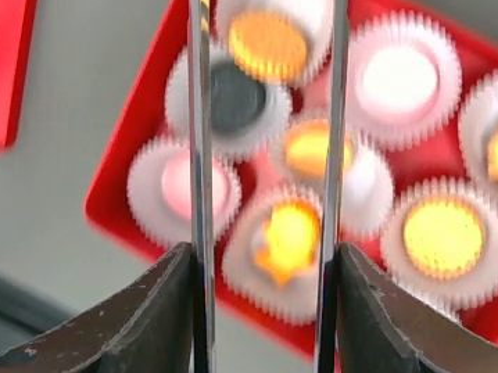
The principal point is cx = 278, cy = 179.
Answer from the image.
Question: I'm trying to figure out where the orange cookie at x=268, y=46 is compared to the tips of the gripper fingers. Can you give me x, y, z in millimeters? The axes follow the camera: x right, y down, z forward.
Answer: (-2, -97, 168)

